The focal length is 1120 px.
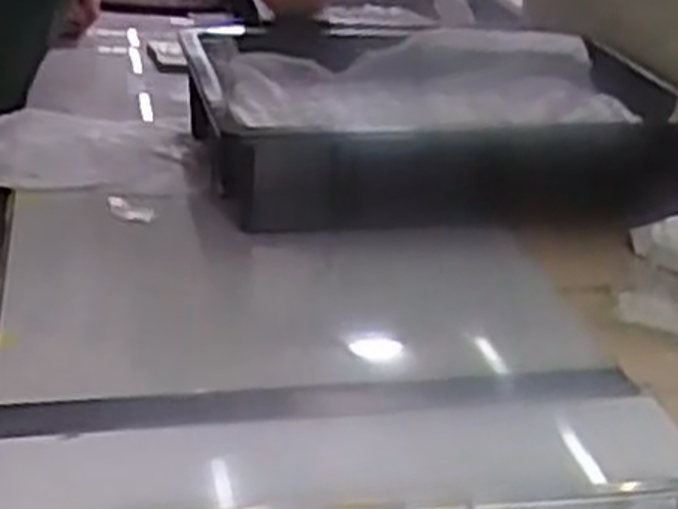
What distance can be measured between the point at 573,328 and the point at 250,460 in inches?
12.80

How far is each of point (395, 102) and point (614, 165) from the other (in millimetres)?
311

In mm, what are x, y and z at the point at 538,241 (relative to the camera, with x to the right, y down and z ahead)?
(159, -10, 889)

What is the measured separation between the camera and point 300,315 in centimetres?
99.5

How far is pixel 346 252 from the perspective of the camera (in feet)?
3.084

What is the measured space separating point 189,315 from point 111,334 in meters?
0.087

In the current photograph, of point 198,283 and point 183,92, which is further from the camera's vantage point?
point 183,92

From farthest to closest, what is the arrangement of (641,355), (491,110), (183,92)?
(183,92), (491,110), (641,355)

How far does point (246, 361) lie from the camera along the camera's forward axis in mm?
1037

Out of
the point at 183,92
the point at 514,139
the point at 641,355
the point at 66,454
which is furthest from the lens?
the point at 183,92

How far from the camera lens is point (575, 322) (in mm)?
870

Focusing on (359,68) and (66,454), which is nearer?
(66,454)

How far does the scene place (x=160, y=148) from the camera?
1.026 meters

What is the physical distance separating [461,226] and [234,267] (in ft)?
0.673

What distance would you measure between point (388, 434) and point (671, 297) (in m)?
0.290

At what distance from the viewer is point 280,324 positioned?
100.9 centimetres

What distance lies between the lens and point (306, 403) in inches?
26.59

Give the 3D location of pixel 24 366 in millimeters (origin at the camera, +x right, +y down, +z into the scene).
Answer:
(-300, 108, 1101)

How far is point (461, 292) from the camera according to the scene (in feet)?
3.090

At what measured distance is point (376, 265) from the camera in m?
0.940

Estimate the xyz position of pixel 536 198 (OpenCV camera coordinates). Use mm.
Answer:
(170, -48, 958)

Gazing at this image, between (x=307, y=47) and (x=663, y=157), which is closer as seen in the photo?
(x=663, y=157)

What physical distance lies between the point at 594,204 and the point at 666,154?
0.240 feet
